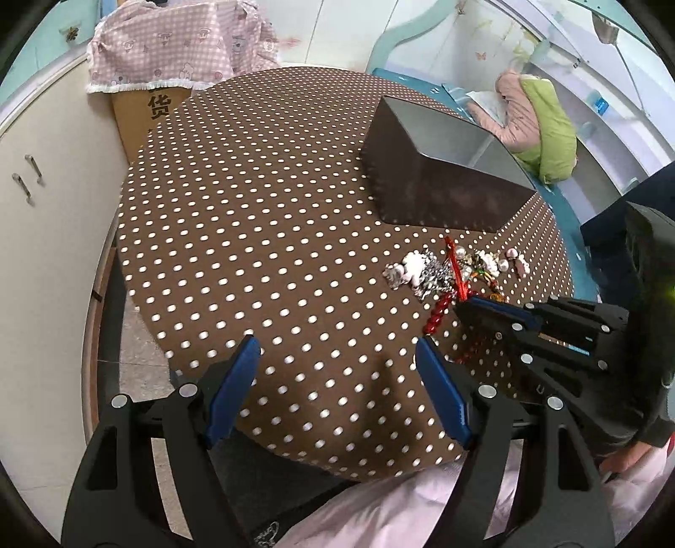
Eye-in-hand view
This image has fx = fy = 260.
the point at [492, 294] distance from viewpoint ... 18.9 cm
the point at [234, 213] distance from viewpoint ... 17.0 cm
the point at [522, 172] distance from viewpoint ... 19.2 cm
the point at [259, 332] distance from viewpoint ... 13.6 cm
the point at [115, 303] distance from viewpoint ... 67.5 cm
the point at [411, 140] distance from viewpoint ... 14.7 cm
